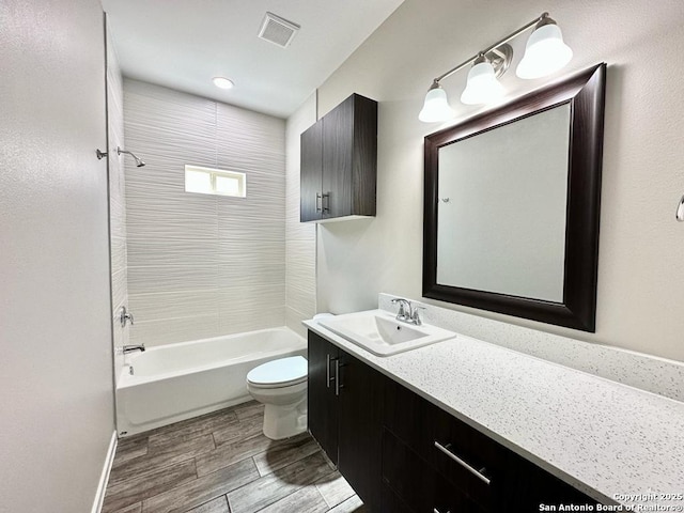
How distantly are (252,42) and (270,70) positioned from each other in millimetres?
316

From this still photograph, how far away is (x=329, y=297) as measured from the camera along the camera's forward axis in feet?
7.88

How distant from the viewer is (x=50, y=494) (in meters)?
0.86

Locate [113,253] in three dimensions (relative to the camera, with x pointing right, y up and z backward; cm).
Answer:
(-157, 2, -186)

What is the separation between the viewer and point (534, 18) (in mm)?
1052

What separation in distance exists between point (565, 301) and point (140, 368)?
9.90 ft

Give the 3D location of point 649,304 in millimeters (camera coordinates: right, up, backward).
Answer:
(939, -145, -825)

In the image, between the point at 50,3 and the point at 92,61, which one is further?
the point at 92,61

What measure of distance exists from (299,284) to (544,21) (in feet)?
8.39

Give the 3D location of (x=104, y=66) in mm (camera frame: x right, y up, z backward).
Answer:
(-1482, 1182, -1683)

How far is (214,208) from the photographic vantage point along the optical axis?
109 inches

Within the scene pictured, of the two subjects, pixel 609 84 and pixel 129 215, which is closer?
pixel 609 84

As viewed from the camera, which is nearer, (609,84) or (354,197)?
(609,84)

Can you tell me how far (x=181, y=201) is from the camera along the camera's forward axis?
103 inches

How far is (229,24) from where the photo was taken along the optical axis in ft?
5.72

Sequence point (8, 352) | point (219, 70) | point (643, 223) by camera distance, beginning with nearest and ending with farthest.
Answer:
point (8, 352)
point (643, 223)
point (219, 70)

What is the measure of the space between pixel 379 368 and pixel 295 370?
3.68 feet

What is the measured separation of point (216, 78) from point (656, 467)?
3.18m

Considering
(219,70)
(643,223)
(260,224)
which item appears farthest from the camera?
(260,224)

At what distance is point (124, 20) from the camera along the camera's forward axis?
174 cm

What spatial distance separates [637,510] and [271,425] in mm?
1861

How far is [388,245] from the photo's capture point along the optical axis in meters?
1.78

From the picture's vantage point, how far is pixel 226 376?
221 cm
